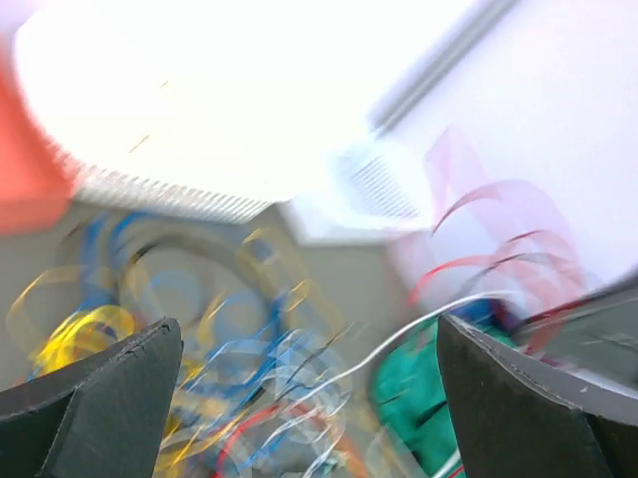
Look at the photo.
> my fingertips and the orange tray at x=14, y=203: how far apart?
36.1 centimetres.
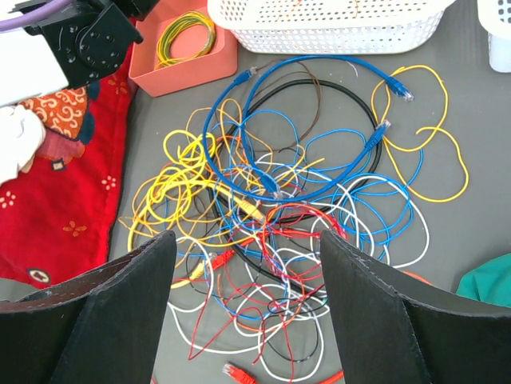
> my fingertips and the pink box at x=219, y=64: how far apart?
43.0 centimetres.
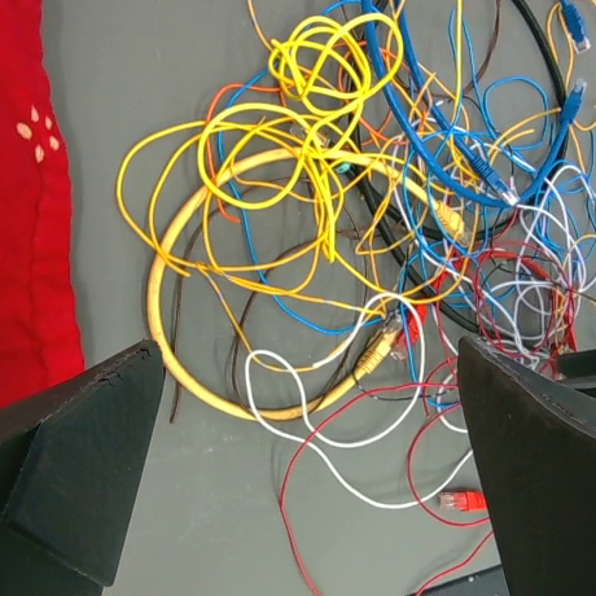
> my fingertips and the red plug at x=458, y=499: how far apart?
27.5 centimetres.
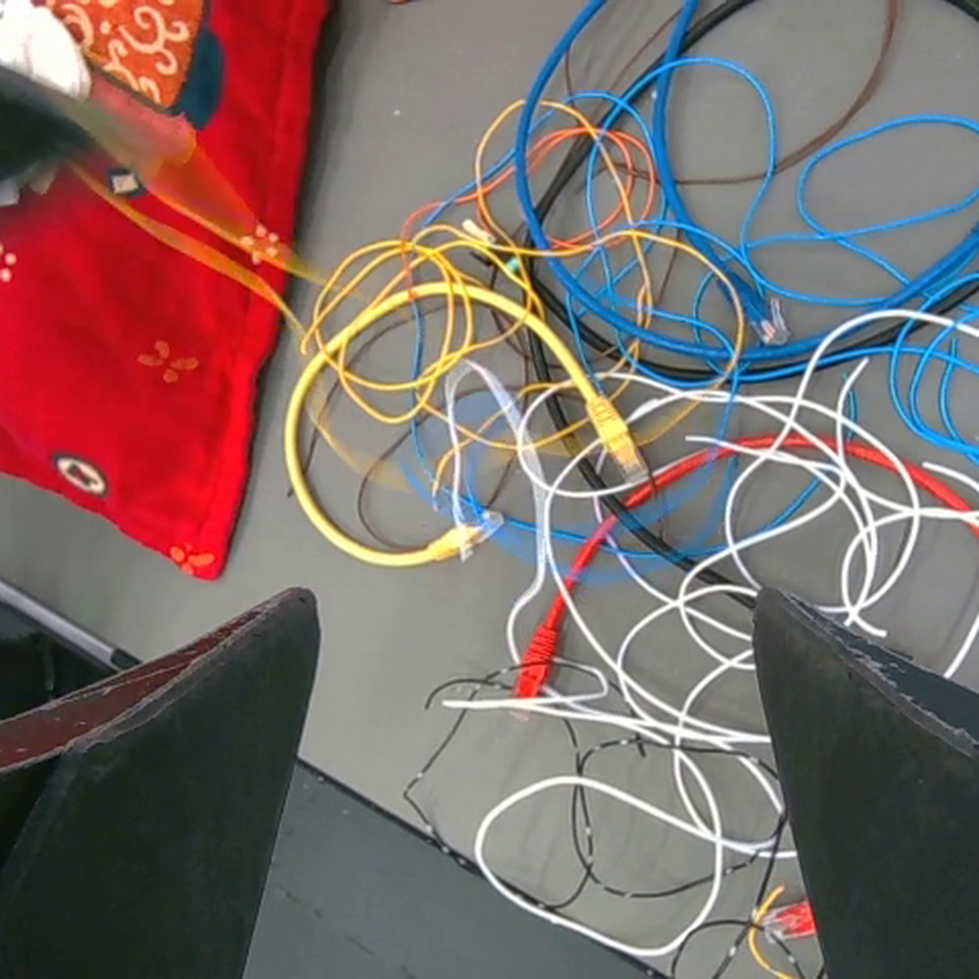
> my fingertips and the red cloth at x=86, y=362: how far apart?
41.4 centimetres.
